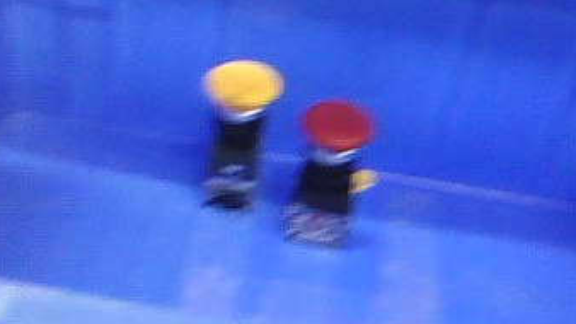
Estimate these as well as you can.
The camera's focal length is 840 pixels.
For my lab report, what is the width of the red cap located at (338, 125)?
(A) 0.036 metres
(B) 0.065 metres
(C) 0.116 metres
A
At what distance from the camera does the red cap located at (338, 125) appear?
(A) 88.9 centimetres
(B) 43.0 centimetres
B
